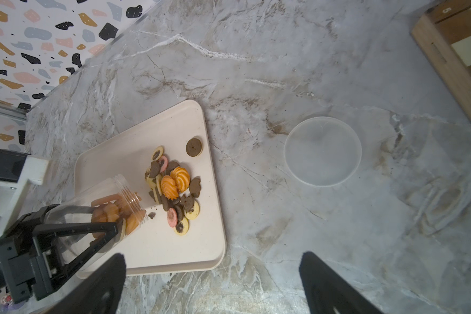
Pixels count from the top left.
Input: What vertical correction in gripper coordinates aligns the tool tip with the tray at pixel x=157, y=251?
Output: down by 195 millimeters
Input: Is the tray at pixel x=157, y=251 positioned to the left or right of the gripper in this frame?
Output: left
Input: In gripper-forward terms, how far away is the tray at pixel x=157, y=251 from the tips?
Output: about 158 millimeters
